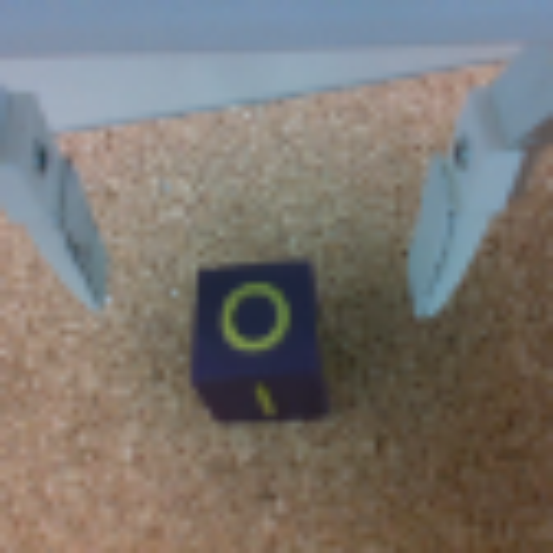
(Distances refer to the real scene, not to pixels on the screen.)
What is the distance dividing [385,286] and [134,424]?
3.57 inches

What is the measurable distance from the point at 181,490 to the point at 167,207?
0.106m

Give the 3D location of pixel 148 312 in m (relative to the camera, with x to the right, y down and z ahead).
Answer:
(-0.046, 0.012, 0.235)

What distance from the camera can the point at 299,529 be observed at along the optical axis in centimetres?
19.1

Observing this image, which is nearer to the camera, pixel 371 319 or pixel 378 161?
pixel 371 319

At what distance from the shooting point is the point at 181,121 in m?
0.281

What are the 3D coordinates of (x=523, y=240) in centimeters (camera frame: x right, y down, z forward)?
(7.9, -1.2, 22.9)

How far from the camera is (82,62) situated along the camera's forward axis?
30.1 centimetres

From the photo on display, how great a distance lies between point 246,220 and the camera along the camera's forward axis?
0.819ft

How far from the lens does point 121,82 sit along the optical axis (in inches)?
11.52

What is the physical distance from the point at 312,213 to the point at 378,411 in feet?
0.254

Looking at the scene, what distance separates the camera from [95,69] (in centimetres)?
29.8

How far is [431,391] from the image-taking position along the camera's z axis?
0.675ft

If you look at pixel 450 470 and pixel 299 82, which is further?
pixel 299 82

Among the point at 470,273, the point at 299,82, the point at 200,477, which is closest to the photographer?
the point at 200,477

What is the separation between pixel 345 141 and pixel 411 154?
0.084 ft

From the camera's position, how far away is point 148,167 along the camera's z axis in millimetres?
270

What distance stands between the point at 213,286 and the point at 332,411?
0.052 meters

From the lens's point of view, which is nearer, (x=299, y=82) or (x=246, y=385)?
(x=246, y=385)

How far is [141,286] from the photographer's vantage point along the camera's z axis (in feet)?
0.791

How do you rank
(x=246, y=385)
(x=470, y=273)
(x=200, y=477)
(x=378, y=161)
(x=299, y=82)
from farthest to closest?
1. (x=299, y=82)
2. (x=378, y=161)
3. (x=470, y=273)
4. (x=200, y=477)
5. (x=246, y=385)

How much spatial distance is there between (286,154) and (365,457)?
0.120 meters

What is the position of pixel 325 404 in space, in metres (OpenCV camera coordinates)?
(0.012, 0.037, 0.200)
